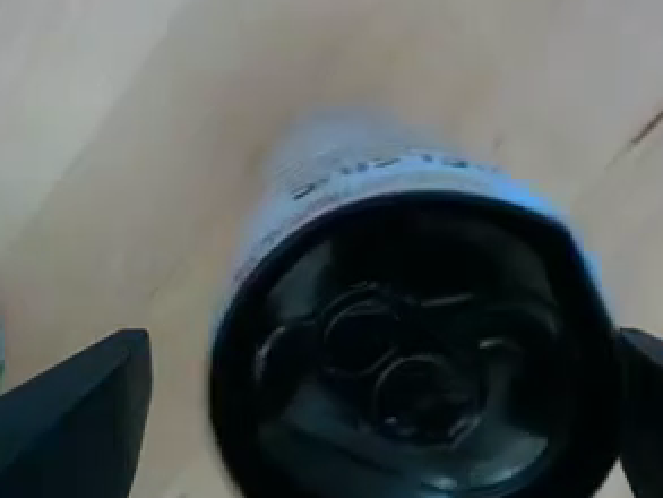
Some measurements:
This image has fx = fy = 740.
[request] quick q: point (184, 417) farther from cam than the tall slim can located at (412, 361)?
[reply] yes
[request] checking depth order, point (64, 308) or point (283, 469) nearer the camera? Answer in a sentence.
[reply] Point (283, 469) is nearer the lens.
[request] Work out how far point (30, 299) is from the camera's viewpoint. Tell me briefly.
[reply] Depth: 25 cm.
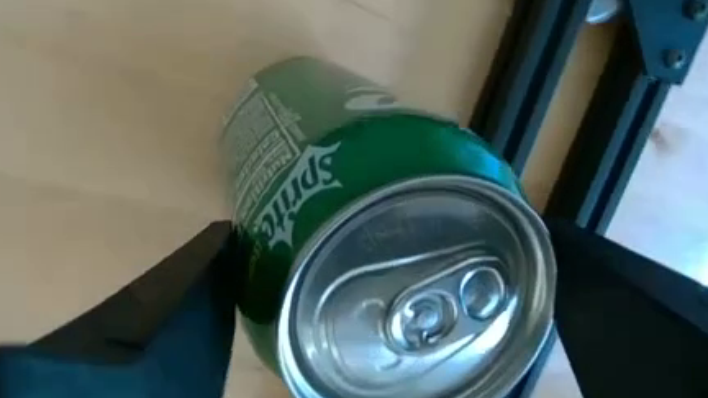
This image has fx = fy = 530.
[request] quick q: point (651, 325) farther from cam than the green Sprite can located at (310, 177)?
[reply] no
[request] checking depth order, point (87, 149) or point (295, 190) nearer the camera? Answer in a sentence.
[reply] Point (295, 190) is nearer the lens.
[request] Work out how far point (651, 243) is from the camera's viewpoint. Tell me briefly.
[reply] Depth: 27 cm.
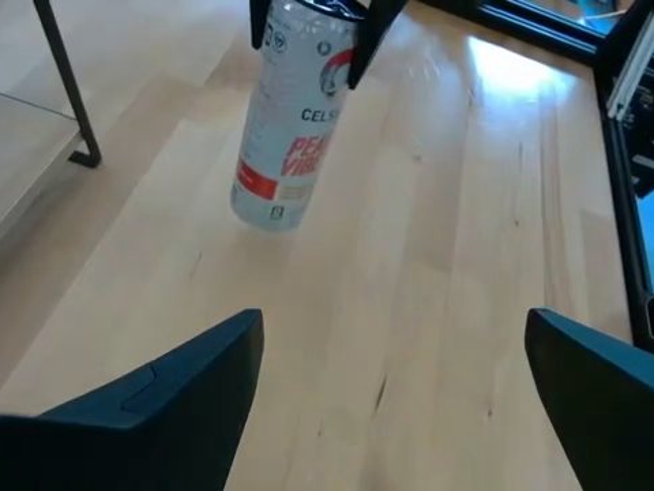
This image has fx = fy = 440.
[request] quick q: point (409, 209) farther from cam than point (525, 381)?
[reply] yes
[request] checking depth order, point (489, 307) or the black upright rod located at (67, 85) nearer the camera? Answer in a sentence.
[reply] The black upright rod located at (67, 85) is nearer the lens.
[request] Work out how far point (191, 83) is from the camera's viewpoint. Tell me briefly.
[reply] Depth: 45 cm.
